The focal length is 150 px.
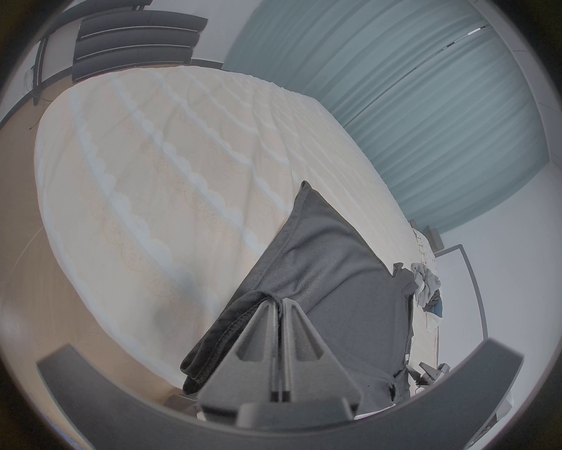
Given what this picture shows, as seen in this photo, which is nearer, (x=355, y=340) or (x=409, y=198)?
(x=355, y=340)

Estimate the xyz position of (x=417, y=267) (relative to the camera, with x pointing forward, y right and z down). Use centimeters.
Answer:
(59.1, 70.1, 21.2)

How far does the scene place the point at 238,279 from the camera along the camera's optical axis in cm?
13.9

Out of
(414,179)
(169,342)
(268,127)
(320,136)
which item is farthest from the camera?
(414,179)

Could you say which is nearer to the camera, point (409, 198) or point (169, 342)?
point (169, 342)

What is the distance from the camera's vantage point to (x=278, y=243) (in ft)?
0.576

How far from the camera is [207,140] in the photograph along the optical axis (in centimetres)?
18.1

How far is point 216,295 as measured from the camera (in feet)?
0.395

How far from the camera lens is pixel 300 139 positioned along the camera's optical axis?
1.173 feet

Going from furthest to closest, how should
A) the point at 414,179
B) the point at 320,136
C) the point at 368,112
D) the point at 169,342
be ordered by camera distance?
1. the point at 414,179
2. the point at 368,112
3. the point at 320,136
4. the point at 169,342

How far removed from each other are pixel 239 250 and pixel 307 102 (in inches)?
37.12

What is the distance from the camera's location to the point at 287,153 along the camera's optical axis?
280 millimetres

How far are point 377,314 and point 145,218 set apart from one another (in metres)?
0.398

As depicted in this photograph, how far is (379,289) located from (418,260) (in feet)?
3.078

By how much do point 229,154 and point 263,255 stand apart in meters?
0.144

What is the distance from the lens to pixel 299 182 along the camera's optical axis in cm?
26.6

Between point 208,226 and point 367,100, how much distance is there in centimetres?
157.0

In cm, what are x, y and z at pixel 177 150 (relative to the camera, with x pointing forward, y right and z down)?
(14.7, -12.2, -8.9)

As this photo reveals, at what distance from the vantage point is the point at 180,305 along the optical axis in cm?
10.0

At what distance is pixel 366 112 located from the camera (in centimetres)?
102.4

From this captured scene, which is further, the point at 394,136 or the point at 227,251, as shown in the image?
the point at 394,136

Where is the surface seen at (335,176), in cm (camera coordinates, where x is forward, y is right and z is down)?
(38.9, 15.0, -13.4)

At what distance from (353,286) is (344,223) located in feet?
0.406
